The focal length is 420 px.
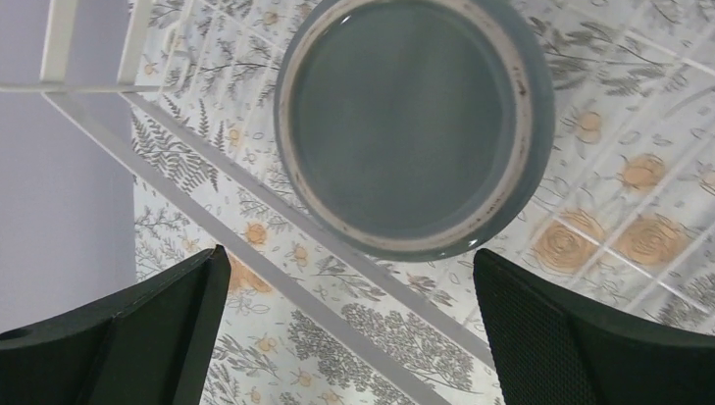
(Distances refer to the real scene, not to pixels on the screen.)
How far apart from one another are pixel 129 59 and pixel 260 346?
26.1cm

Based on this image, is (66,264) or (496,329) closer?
(496,329)

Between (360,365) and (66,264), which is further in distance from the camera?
(66,264)

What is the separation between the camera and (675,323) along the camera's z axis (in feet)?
0.776

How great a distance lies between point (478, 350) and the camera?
0.961ft

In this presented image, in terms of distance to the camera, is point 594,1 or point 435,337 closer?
point 594,1

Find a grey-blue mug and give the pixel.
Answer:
(415,107)

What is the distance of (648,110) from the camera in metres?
0.219

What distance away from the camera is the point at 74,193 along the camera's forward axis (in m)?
0.406

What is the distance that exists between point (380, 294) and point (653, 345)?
0.262m

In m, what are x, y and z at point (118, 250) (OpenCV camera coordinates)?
(-0.257, 0.052, 0.449)

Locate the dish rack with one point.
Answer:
(65,28)

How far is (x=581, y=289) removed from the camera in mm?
254

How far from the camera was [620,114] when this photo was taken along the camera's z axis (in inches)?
8.85

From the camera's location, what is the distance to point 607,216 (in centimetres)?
23.9

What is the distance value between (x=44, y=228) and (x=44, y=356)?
16.22 inches

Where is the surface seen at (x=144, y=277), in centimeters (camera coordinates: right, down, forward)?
(-22.2, 7.8, 43.6)

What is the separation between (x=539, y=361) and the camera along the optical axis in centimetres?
9.5
